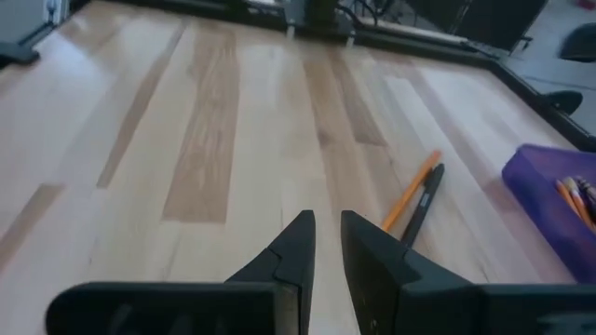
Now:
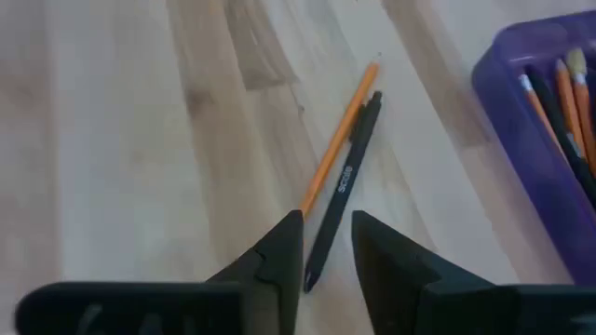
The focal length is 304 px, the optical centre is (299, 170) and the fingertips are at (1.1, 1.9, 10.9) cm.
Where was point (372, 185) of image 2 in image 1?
[442, 216]
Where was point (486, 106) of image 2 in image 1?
[514, 191]
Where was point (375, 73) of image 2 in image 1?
[439, 154]
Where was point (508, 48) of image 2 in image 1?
[527, 159]
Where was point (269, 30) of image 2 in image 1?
[370, 119]
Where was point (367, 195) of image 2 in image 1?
[437, 220]
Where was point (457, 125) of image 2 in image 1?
[495, 200]
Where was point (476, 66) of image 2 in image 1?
[504, 167]
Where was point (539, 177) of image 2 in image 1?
[559, 233]
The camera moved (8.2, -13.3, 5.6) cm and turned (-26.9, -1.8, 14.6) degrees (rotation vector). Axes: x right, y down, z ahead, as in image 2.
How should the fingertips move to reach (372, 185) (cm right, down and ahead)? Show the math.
Match in image 1: (442, 216)
Lens distortion: small
Corrected for the turn = (442, 216) rotated by (26.9, 1.8, -14.6) degrees = (453, 27)
Parallax in y = 27 − 185 = -158 px
Pixels from centre = 27 − 170 = -143 px
Depth = (focal length × move down − pixels from centre × move ahead) / parallax = (304 × (-13.3) − (-143) × 5.6) / (-158) = (-4043.2 − (-800.8)) / (-158) = -3242.4 / (-158) = 20.5 cm
Right of the camera = (x − centre x) × depth / focal length = (372 − 299) × 20.5 / 304 = 4.9 cm
Down from the camera = (y − centre y) × depth / focal length = (185 − 170) × 20.5 / 304 = 1.0 cm
Offset = (right, down, depth) − fingertips = (4.9, 1.0, 20.5) − (1.1, 1.9, 10.9) = (3.8, -0.9, 9.6) cm
Would the fingertips close on that exact spot? no
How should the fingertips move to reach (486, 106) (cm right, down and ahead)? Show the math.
Match in image 1: (514, 191)
Lens distortion: small
Corrected for the turn = (514, 191) rotated by (26.9, 1.8, -14.6) degrees = (537, -27)
Parallax in y = -27 − 106 = -133 px
Pixels from centre = -27 − 170 = -197 px
Depth = (focal length × move down − pixels from centre × move ahead) / parallax = (304 × (-13.3) − (-197) × 5.6) / (-133) = (-4043.2 − (-1103.2)) / (-133) = -2940 / (-133) = 22.1 cm
Right of the camera = (x − centre x) × depth / focal length = (486 − 299) × 22.1 / 304 = 13.6 cm
Down from the camera = (y − centre y) × depth / focal length = (106 − 170) × 22.1 / 304 = -4.7 cm
Offset = (right, down, depth) − fingertips = (13.6, -4.7, 22.1) − (1.1, 1.9, 10.9) = (12.5, -6.6, 11.2) cm
Would the fingertips close on that exact spot? no
